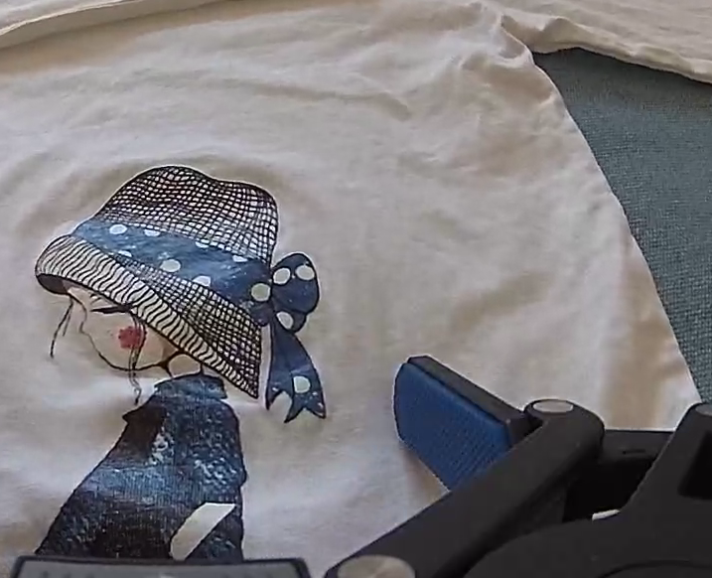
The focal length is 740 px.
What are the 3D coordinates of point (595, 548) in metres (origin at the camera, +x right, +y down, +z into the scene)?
(0.024, 0.025, 0.066)

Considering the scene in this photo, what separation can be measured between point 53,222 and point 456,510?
151 millimetres

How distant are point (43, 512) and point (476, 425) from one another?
8.7cm

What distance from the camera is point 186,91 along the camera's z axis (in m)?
0.223

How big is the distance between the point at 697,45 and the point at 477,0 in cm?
8.9

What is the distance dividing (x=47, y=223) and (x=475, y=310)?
114mm

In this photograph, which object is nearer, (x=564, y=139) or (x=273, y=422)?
(x=273, y=422)

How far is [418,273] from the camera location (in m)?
0.182

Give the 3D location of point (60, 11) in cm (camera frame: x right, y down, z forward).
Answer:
(-10.8, -10.4, 24.7)

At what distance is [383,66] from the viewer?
0.233 m

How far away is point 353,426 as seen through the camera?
157mm

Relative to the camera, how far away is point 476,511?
2.93 inches

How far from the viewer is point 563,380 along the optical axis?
0.165 metres

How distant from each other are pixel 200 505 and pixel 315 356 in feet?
0.141

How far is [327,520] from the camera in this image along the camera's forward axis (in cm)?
14.4

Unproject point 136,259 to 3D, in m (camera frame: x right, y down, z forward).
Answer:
(-0.055, -0.007, 0.180)

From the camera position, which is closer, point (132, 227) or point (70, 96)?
point (132, 227)

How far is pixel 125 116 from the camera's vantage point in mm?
215

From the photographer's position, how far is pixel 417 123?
21.7 cm

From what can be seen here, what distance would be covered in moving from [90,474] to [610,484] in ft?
0.337

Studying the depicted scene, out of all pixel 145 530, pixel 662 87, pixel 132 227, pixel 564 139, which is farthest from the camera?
pixel 662 87

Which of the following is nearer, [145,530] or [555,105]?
[145,530]

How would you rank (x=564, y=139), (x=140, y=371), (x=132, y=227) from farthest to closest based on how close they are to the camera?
(x=564, y=139) → (x=132, y=227) → (x=140, y=371)
